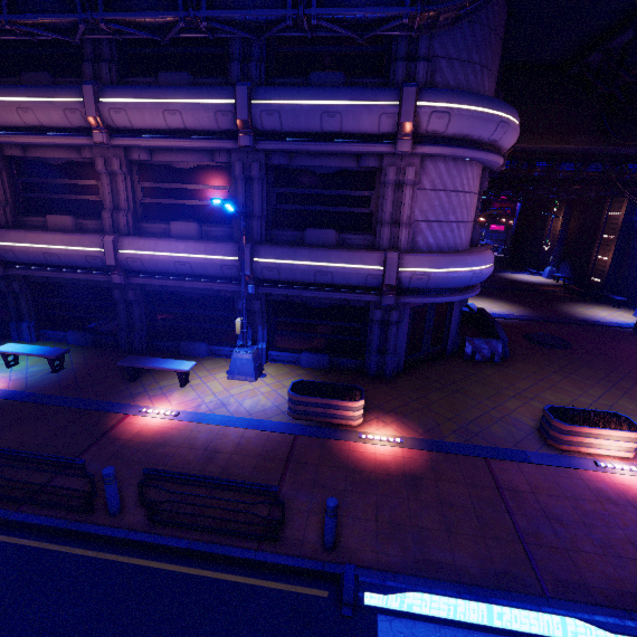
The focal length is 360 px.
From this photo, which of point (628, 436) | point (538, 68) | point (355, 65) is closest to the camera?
point (628, 436)

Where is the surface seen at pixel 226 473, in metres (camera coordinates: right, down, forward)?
(-2.16, 3.63, 8.46)

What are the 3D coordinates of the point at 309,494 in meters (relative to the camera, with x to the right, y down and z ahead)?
(-0.21, 3.88, 7.94)

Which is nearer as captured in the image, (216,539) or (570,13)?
(216,539)

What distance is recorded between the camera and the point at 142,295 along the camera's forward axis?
14072 mm

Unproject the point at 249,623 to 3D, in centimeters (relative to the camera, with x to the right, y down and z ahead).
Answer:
(-108, 478, 569)

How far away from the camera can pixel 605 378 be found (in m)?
14.1

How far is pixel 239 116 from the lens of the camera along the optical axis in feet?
34.8

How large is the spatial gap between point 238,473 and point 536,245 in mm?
43499

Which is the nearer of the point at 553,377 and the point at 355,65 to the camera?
the point at 355,65

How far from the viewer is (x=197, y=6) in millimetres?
8071

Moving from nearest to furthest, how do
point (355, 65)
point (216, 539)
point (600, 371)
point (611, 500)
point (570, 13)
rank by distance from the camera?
point (216, 539) < point (611, 500) < point (355, 65) < point (570, 13) < point (600, 371)

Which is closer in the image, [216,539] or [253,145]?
[216,539]

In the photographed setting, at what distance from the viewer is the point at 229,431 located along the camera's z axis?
9.95 meters

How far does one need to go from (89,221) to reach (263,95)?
8171 mm

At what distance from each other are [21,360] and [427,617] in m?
15.4

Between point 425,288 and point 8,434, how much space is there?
41.5 feet

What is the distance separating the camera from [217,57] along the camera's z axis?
1146cm

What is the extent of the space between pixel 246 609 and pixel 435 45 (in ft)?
46.7

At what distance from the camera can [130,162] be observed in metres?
12.7

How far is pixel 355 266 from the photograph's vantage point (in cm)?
1163

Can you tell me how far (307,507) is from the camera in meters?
7.60

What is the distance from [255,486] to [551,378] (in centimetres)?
1263
